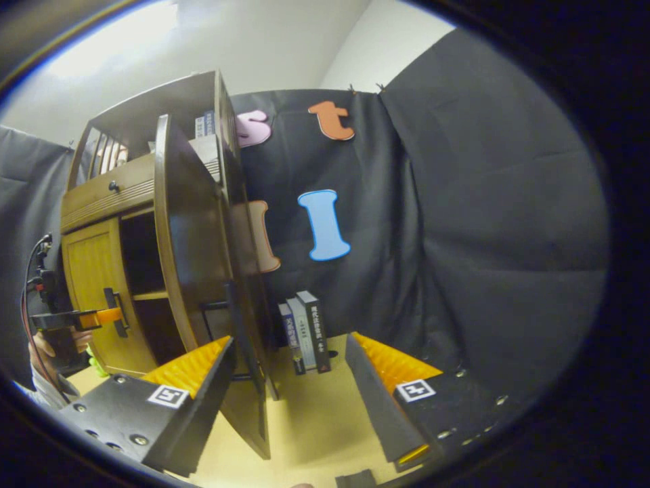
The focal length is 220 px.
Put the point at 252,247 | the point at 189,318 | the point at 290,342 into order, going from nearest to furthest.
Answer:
1. the point at 189,318
2. the point at 290,342
3. the point at 252,247

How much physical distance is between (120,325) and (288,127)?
110.1 cm

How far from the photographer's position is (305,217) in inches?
34.74

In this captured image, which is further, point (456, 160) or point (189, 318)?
point (456, 160)

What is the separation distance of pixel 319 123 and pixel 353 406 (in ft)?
4.156

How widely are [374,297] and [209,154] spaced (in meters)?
0.852

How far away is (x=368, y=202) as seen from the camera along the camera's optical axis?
94.1 centimetres

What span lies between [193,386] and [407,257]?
3.232 feet

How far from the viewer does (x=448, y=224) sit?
0.816 m

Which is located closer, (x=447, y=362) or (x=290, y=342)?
(x=290, y=342)

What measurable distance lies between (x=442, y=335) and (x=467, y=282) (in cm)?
32.0

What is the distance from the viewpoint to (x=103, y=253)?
32.8 centimetres

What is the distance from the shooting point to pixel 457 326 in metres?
0.759

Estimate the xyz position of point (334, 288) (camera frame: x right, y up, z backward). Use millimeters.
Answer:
(44, -206, -877)

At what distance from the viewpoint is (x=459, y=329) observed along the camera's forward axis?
744 mm

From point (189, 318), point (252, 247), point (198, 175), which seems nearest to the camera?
point (189, 318)

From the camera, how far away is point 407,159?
0.991m

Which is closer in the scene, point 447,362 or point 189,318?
point 189,318

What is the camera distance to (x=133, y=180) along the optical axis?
0.345 meters

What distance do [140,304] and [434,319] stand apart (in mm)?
1143

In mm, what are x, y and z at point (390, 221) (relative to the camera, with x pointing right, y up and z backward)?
(293, 110, -932)

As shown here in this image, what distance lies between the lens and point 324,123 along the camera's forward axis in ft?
3.111

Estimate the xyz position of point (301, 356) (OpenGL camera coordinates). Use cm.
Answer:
(-5.5, -37.3, -55.3)
